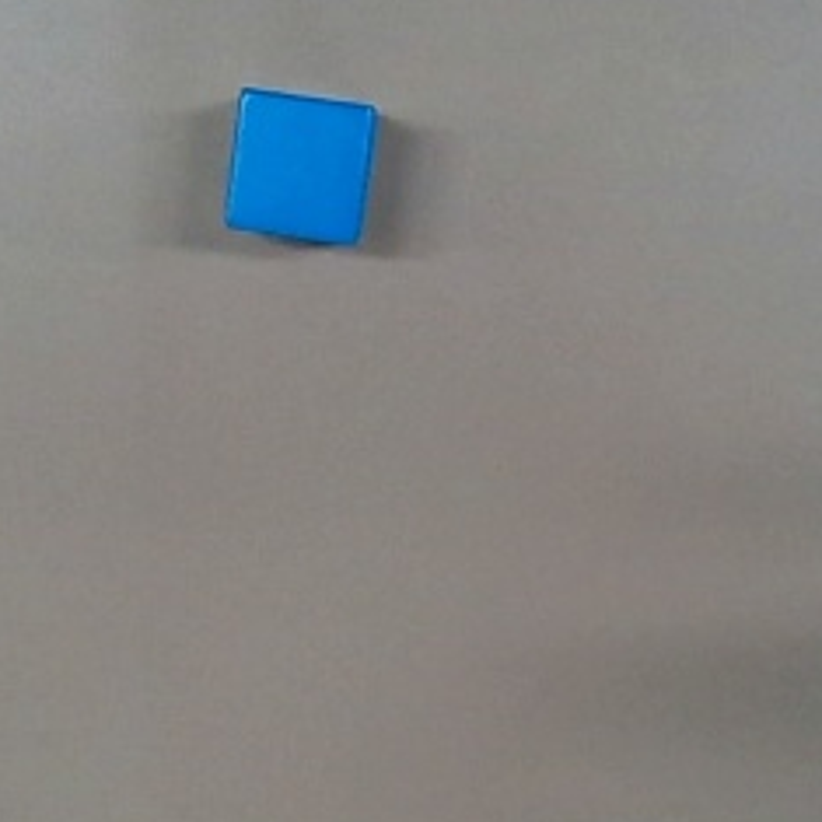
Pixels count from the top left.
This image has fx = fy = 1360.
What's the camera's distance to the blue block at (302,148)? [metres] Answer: About 0.486 m.
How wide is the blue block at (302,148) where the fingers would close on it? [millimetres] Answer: About 50 mm.
